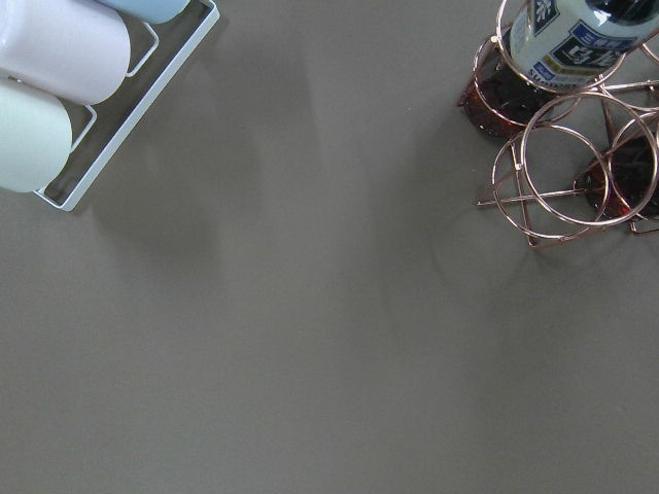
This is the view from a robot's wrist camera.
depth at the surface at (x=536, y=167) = 418 mm
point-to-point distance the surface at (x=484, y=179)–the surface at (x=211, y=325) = 268 mm
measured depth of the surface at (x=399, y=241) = 414 mm
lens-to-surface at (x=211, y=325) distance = 411 mm
